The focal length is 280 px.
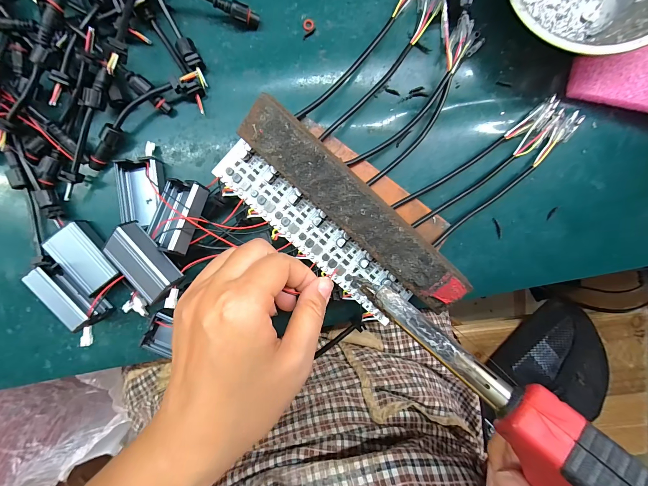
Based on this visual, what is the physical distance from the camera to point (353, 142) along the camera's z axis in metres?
0.230

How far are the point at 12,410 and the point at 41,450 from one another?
0.081 metres

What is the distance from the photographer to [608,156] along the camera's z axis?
0.803 ft

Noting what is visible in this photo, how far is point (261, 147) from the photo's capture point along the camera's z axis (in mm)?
190

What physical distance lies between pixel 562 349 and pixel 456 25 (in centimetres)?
46.0

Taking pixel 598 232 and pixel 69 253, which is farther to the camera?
pixel 598 232

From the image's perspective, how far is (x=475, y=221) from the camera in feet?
0.792

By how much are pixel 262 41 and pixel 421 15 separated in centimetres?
12.8

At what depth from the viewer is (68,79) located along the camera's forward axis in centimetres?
19.7

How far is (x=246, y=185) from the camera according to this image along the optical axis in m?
0.209

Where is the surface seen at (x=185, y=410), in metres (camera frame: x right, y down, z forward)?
(-0.070, 0.085, 0.144)

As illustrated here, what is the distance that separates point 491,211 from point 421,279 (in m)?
0.100

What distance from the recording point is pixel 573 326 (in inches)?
16.85

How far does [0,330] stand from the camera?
222 millimetres

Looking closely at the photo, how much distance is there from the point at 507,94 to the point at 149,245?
0.299 m

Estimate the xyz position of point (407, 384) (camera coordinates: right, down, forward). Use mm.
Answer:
(80, 135, 271)

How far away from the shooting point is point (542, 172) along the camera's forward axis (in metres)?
0.242

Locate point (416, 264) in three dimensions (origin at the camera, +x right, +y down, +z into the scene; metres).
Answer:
(0.064, 0.015, 0.196)

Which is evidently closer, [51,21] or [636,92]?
[51,21]

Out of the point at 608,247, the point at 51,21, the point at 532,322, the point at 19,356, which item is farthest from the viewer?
the point at 532,322

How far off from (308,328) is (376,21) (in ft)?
0.795

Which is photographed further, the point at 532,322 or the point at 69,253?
the point at 532,322

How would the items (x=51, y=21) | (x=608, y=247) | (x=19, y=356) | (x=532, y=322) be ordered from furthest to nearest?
(x=532, y=322) > (x=608, y=247) > (x=19, y=356) > (x=51, y=21)
